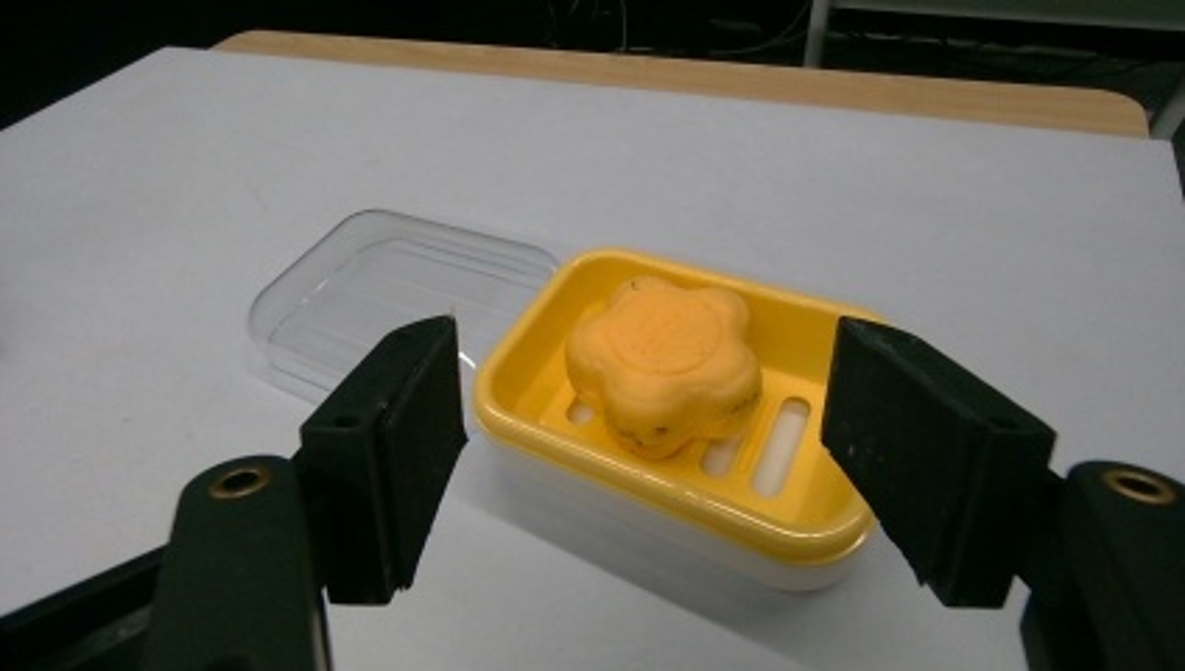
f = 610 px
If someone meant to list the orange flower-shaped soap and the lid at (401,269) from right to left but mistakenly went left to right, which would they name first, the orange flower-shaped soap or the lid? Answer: The lid
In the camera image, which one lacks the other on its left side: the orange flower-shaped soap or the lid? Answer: The lid
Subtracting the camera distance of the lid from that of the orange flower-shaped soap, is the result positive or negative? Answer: Negative
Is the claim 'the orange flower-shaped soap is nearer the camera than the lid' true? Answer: Yes
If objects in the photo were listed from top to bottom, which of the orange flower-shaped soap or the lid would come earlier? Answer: The lid
